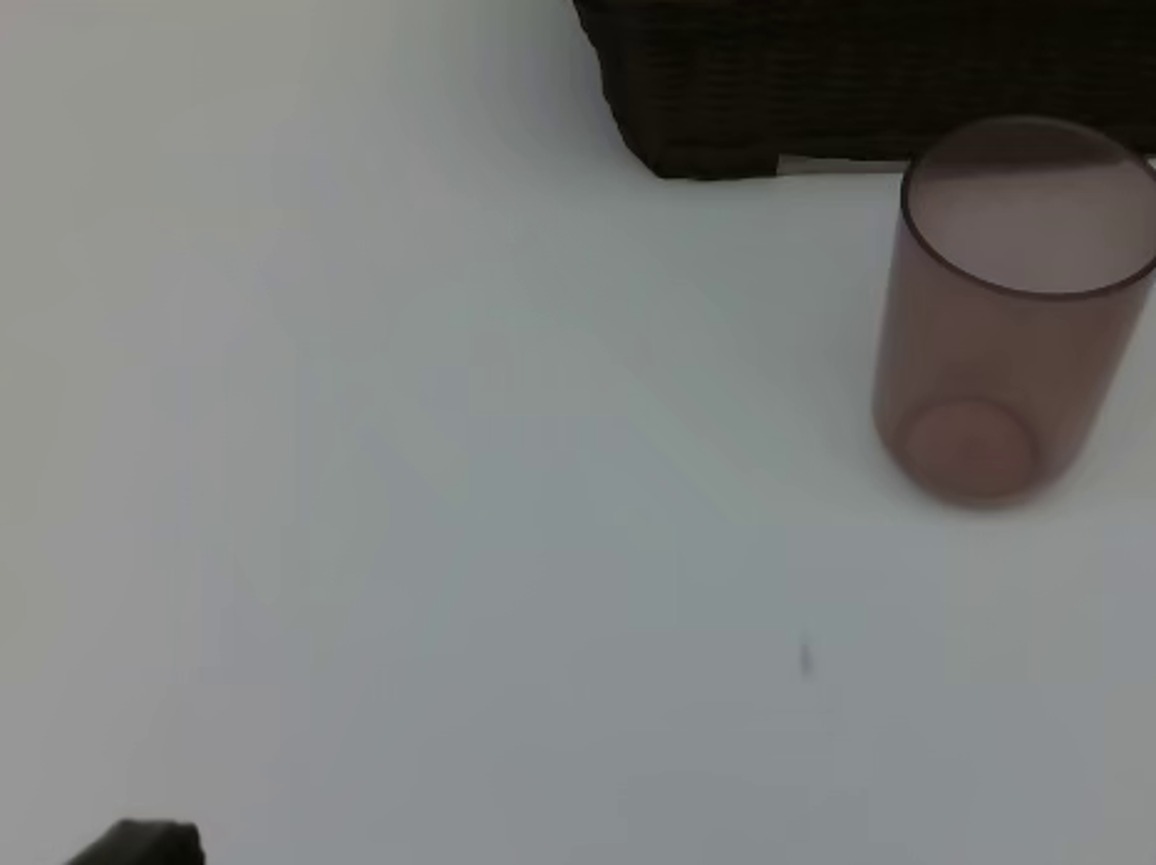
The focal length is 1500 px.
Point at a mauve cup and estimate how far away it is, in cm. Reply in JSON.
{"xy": [1038, 224], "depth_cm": 41.0}
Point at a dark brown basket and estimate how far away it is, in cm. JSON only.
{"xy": [822, 38], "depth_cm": 47.9}
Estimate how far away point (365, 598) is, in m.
0.435
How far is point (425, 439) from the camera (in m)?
0.473
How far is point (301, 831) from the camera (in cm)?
38.9
